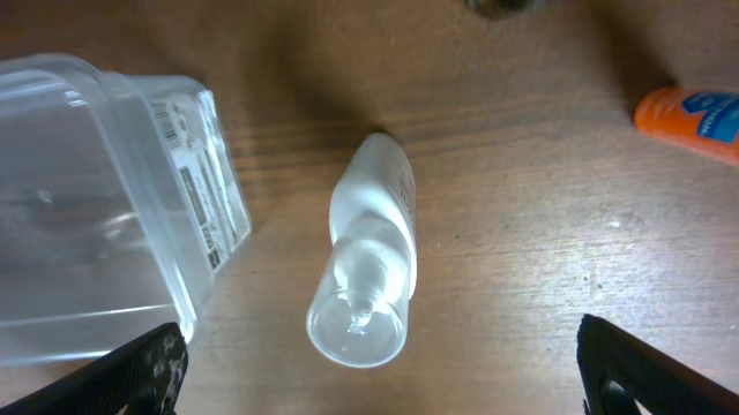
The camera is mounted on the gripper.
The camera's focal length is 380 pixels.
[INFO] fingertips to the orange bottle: 18.0 centimetres
